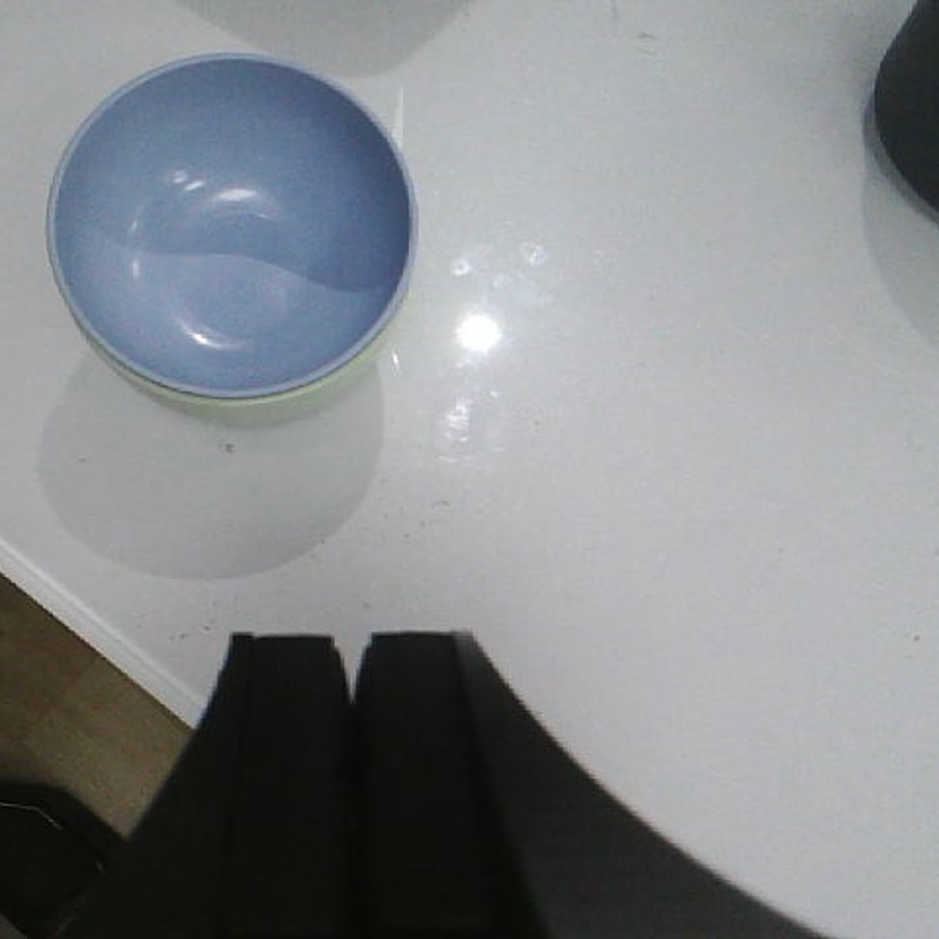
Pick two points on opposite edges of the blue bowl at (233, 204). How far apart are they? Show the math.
Actual span ≈ 13.5 cm
Opposite edges: (49, 226), (413, 226)
Apparent span = 413 − 49 = 364 px
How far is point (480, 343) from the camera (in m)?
0.42
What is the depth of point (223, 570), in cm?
37.8
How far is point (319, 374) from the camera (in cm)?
34.4
